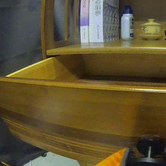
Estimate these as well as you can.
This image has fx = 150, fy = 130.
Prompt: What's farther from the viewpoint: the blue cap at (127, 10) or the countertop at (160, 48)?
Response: blue cap

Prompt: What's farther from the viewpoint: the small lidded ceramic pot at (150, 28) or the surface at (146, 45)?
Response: small lidded ceramic pot at (150, 28)

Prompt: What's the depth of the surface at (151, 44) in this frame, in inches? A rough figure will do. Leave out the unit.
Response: 12

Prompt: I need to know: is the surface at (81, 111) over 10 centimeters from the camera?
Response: yes

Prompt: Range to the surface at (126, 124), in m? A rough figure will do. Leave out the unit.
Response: 0.14

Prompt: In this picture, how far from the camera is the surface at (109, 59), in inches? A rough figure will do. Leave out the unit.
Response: 18

